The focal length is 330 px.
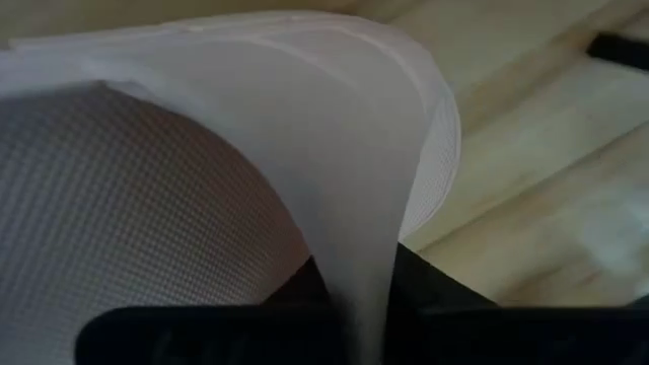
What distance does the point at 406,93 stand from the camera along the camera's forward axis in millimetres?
134

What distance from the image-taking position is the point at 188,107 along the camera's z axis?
10.6cm

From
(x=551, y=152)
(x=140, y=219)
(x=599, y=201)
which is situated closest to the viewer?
(x=140, y=219)

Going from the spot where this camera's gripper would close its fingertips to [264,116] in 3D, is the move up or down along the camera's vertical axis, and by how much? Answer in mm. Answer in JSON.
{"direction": "up", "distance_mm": 43}

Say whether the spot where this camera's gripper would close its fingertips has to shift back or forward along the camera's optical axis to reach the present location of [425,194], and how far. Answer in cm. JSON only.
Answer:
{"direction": "forward", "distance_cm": 5.7}

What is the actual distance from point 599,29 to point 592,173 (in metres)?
0.112

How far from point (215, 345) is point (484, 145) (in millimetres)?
171

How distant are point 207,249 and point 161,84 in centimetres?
6.5

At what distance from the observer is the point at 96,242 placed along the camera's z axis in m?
0.113

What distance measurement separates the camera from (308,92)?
0.117 meters

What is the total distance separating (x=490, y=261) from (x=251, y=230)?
0.201 metres

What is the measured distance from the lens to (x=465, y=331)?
0.042 meters

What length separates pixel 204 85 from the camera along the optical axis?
0.105 m

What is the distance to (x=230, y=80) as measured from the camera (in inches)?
4.22

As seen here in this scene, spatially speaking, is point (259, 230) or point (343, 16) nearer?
point (343, 16)

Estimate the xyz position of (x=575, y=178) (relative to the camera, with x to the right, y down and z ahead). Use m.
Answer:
(0.168, -0.004, 0.220)

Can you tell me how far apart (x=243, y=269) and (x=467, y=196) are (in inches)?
5.33

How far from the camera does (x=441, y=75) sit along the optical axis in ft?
0.457

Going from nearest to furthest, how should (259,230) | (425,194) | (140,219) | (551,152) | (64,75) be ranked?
(64,75) → (140,219) → (259,230) → (425,194) → (551,152)

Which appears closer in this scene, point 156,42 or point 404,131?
point 156,42

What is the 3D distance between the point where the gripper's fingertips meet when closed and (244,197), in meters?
0.048

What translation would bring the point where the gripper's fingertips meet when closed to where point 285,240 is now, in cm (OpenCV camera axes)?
(-2.8, 0.5, 3.5)

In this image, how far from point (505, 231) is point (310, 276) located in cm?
21.2

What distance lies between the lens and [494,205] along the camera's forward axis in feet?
0.689

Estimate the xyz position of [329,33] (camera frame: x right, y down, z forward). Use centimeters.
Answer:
(0.1, -5.2, 11.2)

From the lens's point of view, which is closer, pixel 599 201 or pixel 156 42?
pixel 156 42

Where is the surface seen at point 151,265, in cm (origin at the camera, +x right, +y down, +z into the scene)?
(-6.7, 3.0, 12.5)
